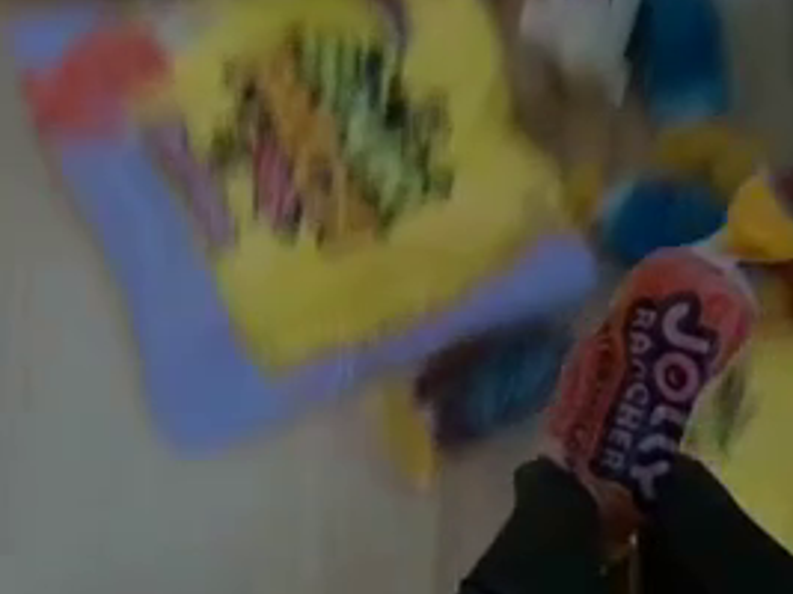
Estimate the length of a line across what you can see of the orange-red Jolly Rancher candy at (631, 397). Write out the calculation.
Physical size ~ 2.6 cm
Opposite edges: (584, 481), (712, 254)
Size in the image = sqrt((712 - 584)**2 + (481 - 254)**2) = 261 px
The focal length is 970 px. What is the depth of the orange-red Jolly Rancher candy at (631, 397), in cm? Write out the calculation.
Depth = focal length * physical size / size in the image = 970 * 2.6 / 261 = 9.7 cm
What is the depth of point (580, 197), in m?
0.190
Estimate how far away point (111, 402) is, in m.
0.160
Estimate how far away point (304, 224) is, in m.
0.165
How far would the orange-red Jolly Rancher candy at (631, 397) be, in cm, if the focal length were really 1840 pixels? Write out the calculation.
Depth = focal length * physical size / size in the image = 1840 * 2.6 / 261 = 18.3 cm
